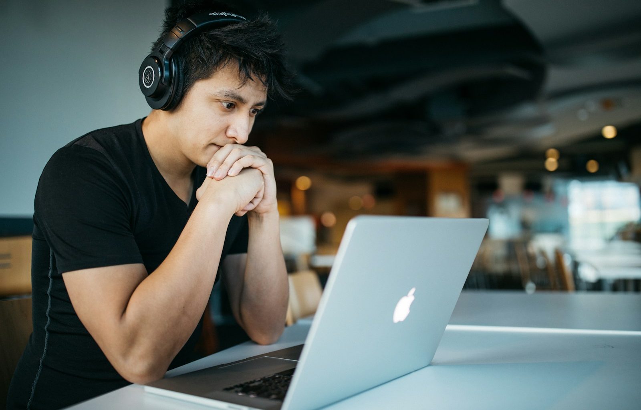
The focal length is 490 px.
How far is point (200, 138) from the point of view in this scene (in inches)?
45.2

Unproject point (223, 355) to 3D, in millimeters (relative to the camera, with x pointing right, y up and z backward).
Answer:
(-212, -331, -1073)

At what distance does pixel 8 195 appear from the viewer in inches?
74.2

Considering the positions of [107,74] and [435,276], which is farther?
[107,74]

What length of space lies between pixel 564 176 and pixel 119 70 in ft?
51.0

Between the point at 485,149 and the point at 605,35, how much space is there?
7.11 m

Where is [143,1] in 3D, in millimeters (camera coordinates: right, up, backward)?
(-904, 1038, -2492)

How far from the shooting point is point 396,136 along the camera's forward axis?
9.01m

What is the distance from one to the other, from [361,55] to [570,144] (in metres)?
7.79

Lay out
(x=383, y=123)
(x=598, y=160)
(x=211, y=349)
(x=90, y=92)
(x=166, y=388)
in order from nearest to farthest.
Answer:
(x=166, y=388)
(x=90, y=92)
(x=211, y=349)
(x=383, y=123)
(x=598, y=160)

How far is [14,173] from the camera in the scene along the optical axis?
1914mm

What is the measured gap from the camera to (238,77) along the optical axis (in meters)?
1.13

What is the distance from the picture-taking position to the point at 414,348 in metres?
0.90

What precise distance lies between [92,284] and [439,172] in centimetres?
1433

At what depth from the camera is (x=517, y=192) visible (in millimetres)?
17125

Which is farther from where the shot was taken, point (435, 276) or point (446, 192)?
point (446, 192)

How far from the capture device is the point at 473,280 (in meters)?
9.52

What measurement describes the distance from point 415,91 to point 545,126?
12.2ft

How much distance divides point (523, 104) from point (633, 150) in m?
5.53

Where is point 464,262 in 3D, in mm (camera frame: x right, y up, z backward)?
(272, -108, -921)

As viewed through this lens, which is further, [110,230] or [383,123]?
[383,123]

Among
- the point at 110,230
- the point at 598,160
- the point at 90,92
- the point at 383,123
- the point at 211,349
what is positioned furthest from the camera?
the point at 598,160

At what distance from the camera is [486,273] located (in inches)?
373
